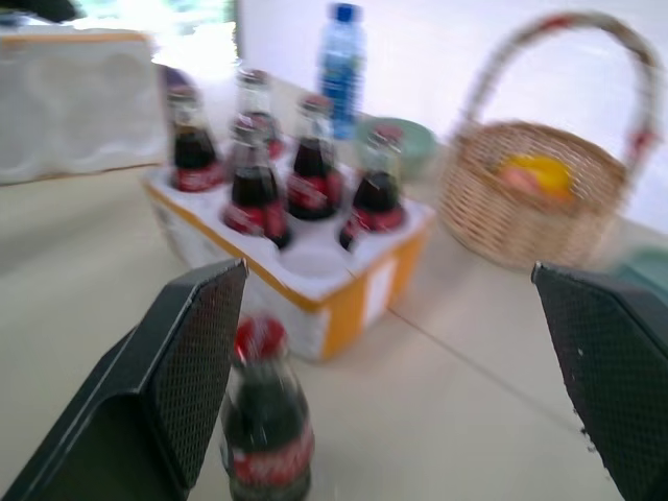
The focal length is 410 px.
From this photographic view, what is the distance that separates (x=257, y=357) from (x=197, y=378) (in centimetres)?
11.2

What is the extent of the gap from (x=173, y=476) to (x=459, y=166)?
48.2 cm

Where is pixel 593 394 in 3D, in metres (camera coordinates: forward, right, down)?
(0.076, 0.049, 0.027)

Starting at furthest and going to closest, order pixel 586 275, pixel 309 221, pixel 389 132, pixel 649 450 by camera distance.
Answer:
1. pixel 309 221
2. pixel 389 132
3. pixel 586 275
4. pixel 649 450

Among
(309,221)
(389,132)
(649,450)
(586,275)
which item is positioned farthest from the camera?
(309,221)

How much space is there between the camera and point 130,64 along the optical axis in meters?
0.53

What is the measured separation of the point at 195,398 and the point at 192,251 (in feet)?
1.21

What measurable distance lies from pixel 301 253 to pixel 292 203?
0.06 m

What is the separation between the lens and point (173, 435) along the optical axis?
2.45 inches

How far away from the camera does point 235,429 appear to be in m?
0.21

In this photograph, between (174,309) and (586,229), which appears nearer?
(174,309)

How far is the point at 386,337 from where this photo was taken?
409mm

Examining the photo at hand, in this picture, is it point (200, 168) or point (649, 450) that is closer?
point (649, 450)

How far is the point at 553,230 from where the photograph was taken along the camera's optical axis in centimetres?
44.1

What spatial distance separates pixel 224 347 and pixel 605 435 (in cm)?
7.4

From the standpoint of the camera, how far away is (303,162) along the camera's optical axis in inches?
15.54

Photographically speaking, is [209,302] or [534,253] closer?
[209,302]

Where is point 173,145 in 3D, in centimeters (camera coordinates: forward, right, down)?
(39.3, -14.9, -10.0)

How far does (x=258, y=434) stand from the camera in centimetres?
20.5

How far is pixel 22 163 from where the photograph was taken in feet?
1.75

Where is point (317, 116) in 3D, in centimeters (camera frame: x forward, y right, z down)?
(37.5, -1.0, -12.2)

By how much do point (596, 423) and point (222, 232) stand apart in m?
0.32

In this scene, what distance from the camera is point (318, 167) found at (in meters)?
0.40
